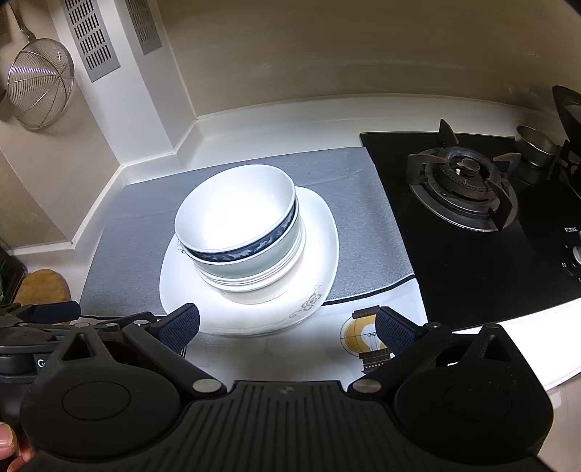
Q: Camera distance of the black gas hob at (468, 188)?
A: 12.8 inches.
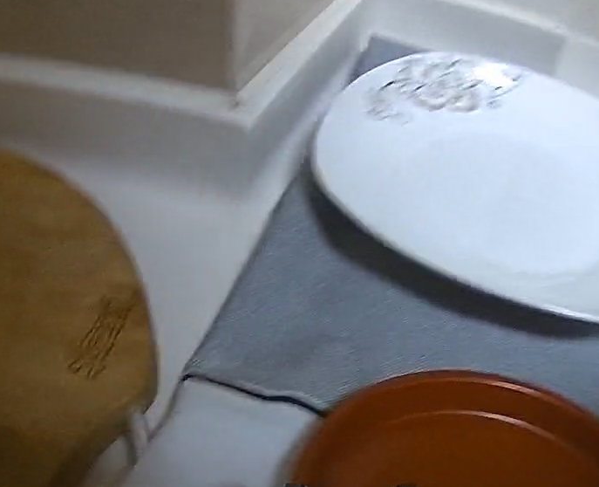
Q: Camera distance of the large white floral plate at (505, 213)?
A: 13.3 inches.
